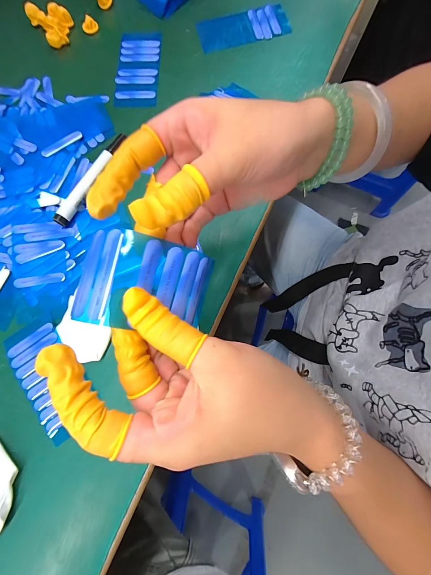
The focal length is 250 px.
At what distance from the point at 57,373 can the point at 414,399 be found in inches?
10.27

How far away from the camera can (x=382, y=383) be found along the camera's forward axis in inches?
9.24

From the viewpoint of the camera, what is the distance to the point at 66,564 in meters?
0.215

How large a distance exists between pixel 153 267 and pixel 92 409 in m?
0.076

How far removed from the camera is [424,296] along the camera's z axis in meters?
0.219

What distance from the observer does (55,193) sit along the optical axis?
283 millimetres

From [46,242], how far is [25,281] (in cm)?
4.7

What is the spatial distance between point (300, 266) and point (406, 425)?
0.303m

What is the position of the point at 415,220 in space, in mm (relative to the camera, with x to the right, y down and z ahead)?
(210, -70, 261)

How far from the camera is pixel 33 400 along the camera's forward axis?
24.0 cm

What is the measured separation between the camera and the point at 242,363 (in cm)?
12.8

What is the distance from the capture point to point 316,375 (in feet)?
1.195

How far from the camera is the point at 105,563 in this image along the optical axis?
0.718 ft

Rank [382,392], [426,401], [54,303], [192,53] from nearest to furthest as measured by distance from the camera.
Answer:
[426,401], [382,392], [54,303], [192,53]

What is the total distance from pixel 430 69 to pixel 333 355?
29.5cm

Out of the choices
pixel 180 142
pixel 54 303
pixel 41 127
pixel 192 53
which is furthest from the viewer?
pixel 192 53

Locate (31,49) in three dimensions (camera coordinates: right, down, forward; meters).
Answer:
(-0.260, -0.336, 0.351)

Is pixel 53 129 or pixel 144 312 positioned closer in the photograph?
pixel 144 312

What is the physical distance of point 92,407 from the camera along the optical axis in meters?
0.114

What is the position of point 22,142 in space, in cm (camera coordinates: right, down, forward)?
(-22.6, -17.0, 29.1)

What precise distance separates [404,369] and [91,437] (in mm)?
260

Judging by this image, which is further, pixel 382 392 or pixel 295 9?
pixel 295 9

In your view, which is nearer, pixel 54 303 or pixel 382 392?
pixel 382 392
